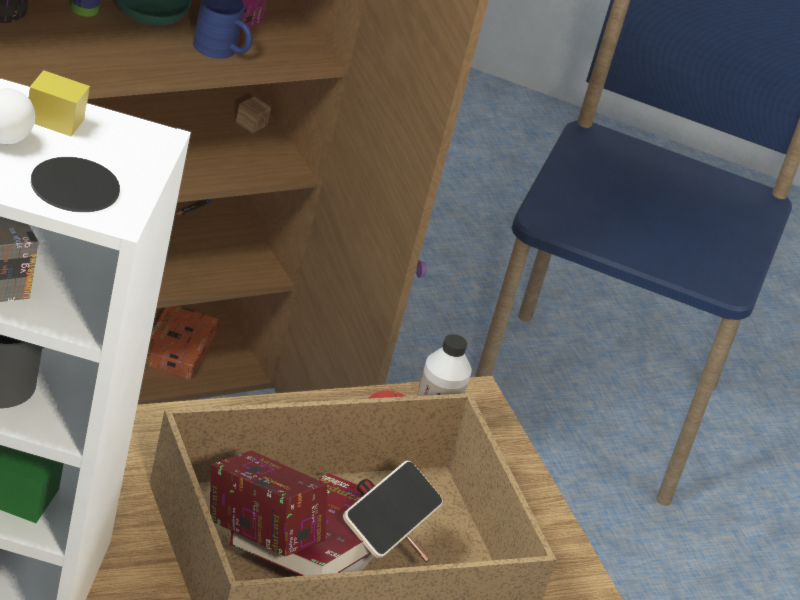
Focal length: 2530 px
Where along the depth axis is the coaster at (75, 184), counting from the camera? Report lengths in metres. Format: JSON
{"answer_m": 2.53}
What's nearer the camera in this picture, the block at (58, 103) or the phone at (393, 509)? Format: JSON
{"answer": "block"}
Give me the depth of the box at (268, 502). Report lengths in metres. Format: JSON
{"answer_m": 2.89}
